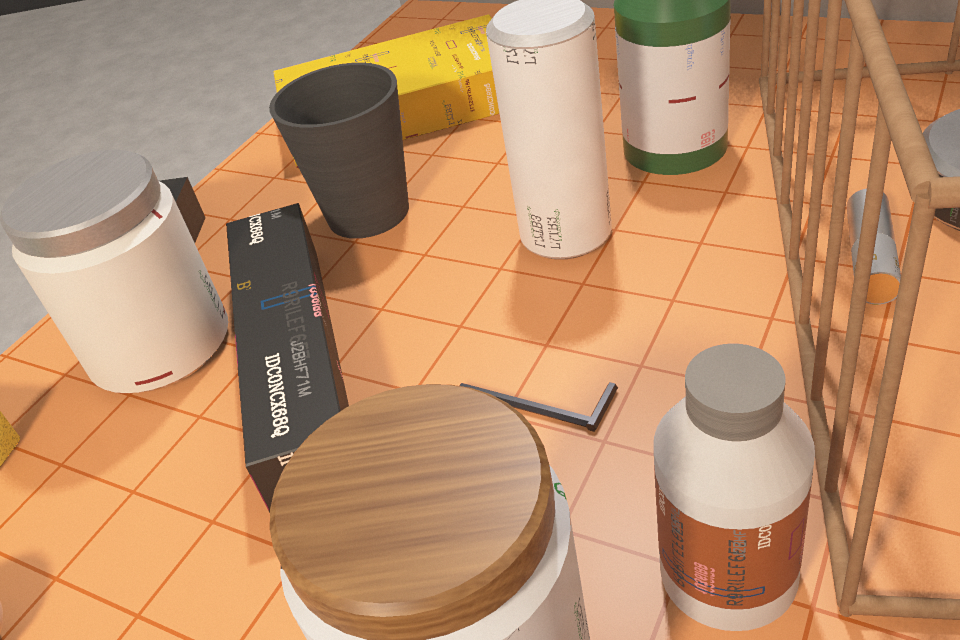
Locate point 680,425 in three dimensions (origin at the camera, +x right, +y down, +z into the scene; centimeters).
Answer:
(6.5, 3.4, 29.3)

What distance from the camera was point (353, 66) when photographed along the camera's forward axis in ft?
1.79

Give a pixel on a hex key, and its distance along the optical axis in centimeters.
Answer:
[558,412], 41.8 centimeters

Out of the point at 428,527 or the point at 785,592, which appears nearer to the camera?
the point at 428,527

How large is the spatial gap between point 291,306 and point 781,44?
0.976ft

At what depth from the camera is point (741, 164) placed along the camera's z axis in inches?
21.68

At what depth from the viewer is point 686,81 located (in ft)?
1.68

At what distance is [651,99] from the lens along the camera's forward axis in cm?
52.5

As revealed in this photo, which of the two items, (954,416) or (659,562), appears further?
(954,416)

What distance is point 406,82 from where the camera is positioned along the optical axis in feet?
2.06

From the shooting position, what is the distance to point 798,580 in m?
0.33

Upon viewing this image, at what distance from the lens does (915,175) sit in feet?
0.69

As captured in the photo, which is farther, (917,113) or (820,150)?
(917,113)

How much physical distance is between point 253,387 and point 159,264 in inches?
3.29

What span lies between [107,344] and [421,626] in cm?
31.4

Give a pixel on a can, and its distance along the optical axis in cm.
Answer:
(552, 124), 44.8 cm

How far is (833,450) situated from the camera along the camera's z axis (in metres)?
0.34

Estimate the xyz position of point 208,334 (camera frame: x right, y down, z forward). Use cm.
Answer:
(-14.5, 0.8, 48.3)

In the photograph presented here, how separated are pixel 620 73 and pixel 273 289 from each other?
0.24 m
